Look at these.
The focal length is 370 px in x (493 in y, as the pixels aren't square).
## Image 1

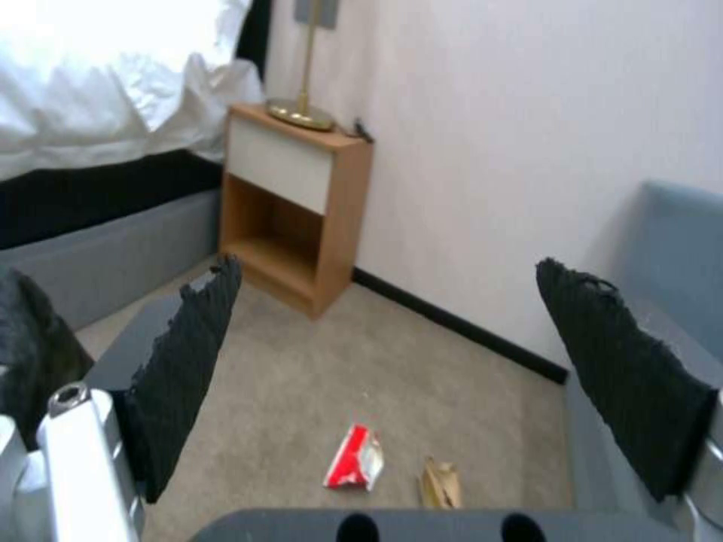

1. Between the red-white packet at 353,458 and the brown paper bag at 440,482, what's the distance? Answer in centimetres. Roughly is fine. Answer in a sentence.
The direct distance between the red-white packet at 353,458 and the brown paper bag at 440,482 works out to 19 centimetres.
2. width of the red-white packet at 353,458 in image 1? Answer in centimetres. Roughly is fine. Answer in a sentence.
The real-world width of the red-white packet at 353,458 in image 1 is close to 10 centimetres.
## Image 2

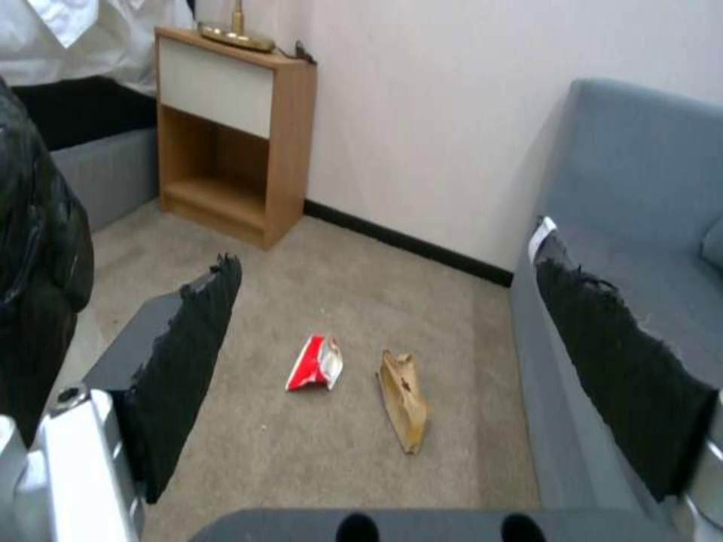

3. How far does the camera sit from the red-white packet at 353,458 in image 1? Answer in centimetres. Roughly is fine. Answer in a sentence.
The distance between the lens and the red-white packet at 353,458 in image 1 is 81 centimetres.
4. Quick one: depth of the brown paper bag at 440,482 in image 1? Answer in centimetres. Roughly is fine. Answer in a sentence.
The brown paper bag at 440,482 in image 1 is at a depth of 77 centimetres.
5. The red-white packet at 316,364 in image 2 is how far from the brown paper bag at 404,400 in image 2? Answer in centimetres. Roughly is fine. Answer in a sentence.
The distance of the brown paper bag at 404,400 in image 2 from the red-white packet at 316,364 in image 2 is about 21 centimetres.
